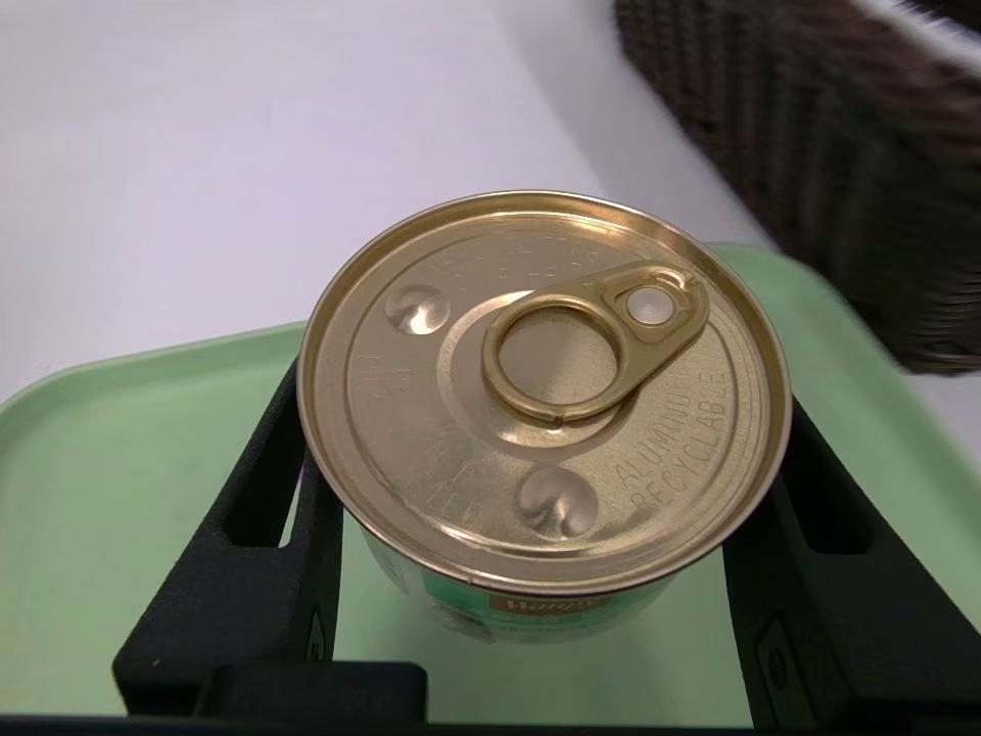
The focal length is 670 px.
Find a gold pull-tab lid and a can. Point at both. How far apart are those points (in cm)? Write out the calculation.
Gold pull-tab lid: at (642, 297), depth ≈ 9.6 cm
Can: at (546, 402), depth ≈ 8.9 cm
Gap in the image plane ≈ 2.1 cm
Depth gap = 9.6 - 8.9 = 0.7 cm
Total distance = √(gap in the image plane² + depth gap²) = √(2.1² + 0.7²) = 2.2 cm
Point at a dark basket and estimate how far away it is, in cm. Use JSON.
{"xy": [923, 180], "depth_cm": 15.2}
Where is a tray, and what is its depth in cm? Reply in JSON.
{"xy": [119, 435], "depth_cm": 20.2}
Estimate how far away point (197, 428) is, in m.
0.203
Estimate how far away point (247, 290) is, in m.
0.242
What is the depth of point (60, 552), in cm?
18.0
